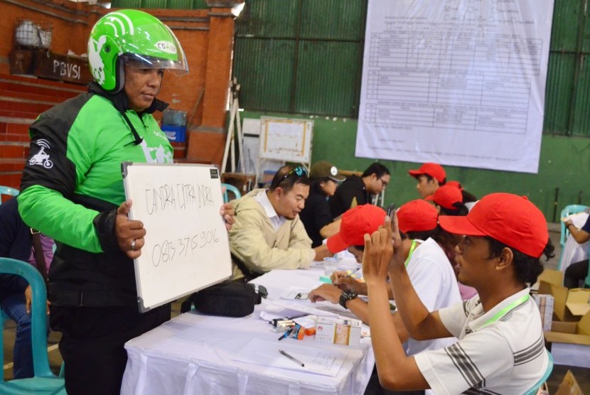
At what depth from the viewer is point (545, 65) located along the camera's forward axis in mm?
8219

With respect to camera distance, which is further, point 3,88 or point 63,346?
point 3,88

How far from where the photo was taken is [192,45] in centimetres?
925

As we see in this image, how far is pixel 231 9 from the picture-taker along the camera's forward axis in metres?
9.02

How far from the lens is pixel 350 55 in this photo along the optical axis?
8.95 m

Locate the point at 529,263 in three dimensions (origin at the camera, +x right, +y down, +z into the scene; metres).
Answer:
(0.61, 0.17, 1.51)

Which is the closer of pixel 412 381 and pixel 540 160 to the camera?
pixel 412 381

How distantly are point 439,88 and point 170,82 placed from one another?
422cm

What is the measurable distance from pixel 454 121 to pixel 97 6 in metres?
5.95

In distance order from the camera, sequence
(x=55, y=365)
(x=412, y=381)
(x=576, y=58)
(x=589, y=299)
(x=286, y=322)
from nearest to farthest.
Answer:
(x=412, y=381) → (x=286, y=322) → (x=55, y=365) → (x=589, y=299) → (x=576, y=58)

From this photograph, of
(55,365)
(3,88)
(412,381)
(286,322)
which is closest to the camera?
(412,381)

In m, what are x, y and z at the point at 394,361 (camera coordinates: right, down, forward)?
(0.25, 0.42, 1.48)

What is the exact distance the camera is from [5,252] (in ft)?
8.96

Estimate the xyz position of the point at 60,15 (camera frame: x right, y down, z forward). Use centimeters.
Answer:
(-358, -278, 889)

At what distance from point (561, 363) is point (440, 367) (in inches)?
123

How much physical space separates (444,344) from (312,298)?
56cm

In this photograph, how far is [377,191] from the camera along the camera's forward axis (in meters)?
5.92

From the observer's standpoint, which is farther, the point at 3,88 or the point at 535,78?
the point at 535,78

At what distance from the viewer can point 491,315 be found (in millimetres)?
1528

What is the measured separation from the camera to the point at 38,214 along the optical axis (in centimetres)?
153

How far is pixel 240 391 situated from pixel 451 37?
7.77m

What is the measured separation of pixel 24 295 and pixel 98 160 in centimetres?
149

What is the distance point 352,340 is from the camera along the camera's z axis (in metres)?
1.95
